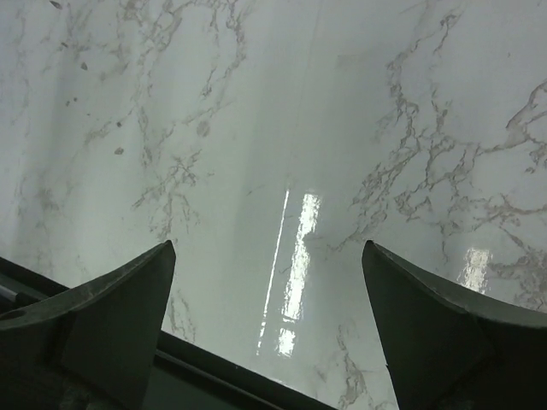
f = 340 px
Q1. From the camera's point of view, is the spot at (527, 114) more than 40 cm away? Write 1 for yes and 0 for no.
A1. 0

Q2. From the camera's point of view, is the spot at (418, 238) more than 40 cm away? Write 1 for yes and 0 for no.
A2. 0

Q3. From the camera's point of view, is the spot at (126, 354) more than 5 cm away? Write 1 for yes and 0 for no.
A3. 1

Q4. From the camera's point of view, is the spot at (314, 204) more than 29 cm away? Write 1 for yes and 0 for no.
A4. 0

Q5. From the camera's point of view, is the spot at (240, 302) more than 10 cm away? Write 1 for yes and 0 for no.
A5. 1

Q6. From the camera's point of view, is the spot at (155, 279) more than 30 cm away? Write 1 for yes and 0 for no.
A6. 0

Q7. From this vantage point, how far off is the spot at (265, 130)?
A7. 24.4 cm.

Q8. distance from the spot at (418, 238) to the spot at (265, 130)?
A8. It's about 12.7 cm.

